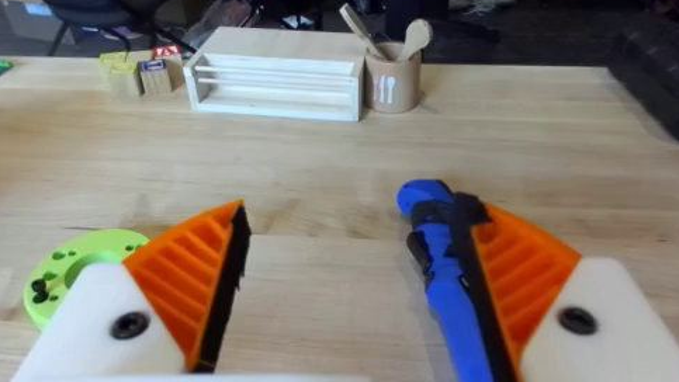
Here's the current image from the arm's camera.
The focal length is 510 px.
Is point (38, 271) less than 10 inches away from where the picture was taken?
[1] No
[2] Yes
[1] No
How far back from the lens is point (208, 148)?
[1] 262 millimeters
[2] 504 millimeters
[2] 504 millimeters
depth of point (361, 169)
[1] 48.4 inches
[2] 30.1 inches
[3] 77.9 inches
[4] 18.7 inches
[4] 18.7 inches
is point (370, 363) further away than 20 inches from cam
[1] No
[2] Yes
[1] No
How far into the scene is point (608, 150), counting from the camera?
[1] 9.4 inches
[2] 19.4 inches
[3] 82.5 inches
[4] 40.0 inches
[2] 19.4 inches
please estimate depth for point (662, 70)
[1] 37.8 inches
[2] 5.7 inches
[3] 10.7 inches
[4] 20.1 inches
[4] 20.1 inches
